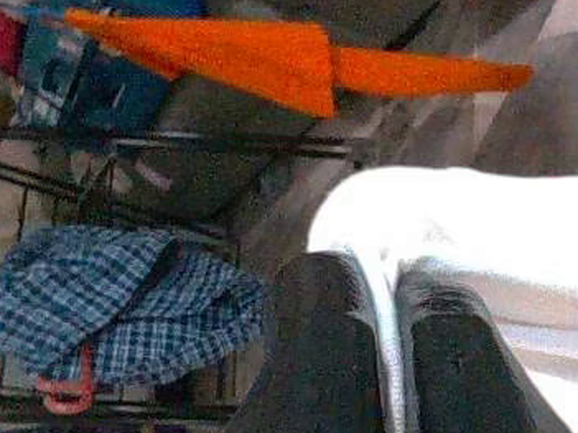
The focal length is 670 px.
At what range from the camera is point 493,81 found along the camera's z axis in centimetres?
92.8

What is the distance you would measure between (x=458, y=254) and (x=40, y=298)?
27.74 inches

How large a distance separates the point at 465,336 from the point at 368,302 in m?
0.013

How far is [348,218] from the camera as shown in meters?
0.094

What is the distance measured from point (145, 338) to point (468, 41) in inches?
29.47

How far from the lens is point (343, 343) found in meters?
0.069

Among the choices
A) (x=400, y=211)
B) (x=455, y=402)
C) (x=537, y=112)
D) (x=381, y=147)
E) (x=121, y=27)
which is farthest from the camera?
(x=381, y=147)

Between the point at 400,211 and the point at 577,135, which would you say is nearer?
the point at 400,211

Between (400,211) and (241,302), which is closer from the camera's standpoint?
(400,211)

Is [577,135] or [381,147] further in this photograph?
[381,147]

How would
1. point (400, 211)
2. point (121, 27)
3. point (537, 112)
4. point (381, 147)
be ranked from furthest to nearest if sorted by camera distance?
point (381, 147) > point (537, 112) > point (121, 27) > point (400, 211)

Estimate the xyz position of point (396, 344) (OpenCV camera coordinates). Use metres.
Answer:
(0.012, 0.015, 0.076)

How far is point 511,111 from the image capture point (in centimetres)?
100.9

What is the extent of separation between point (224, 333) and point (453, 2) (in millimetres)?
766

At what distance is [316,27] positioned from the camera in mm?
768

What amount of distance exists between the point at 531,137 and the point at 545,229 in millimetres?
925

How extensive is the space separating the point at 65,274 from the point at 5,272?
0.071m

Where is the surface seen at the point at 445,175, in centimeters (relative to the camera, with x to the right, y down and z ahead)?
(2.4, -0.6, 10.0)

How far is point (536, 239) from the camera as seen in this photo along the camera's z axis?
0.099 meters

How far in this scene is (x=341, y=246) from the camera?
0.090 metres

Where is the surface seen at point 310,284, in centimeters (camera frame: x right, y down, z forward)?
(0.3, 0.8, 8.0)

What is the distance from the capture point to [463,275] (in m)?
0.096

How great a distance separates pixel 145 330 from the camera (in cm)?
75.3
